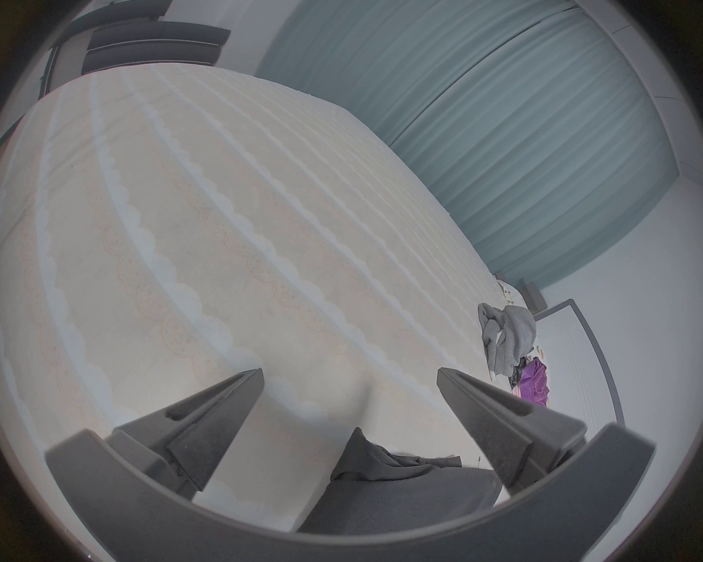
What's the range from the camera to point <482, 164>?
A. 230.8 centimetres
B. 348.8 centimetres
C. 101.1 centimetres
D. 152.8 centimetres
C
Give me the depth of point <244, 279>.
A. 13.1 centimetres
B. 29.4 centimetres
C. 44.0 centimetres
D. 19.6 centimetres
A
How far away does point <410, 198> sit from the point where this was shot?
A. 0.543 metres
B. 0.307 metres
A
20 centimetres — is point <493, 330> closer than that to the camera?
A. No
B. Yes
A
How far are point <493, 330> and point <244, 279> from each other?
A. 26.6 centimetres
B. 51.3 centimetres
B
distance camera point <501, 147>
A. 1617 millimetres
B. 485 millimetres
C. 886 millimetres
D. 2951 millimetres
C
